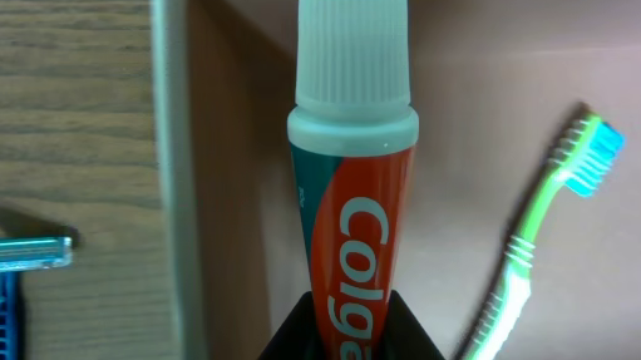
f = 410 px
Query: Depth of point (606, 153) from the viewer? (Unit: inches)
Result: 6.2
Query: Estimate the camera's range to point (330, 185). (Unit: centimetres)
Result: 6.3
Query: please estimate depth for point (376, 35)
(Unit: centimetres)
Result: 6.0
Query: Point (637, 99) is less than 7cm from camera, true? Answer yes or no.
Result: no
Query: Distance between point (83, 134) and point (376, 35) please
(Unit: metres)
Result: 0.142
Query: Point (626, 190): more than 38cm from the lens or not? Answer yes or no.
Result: no
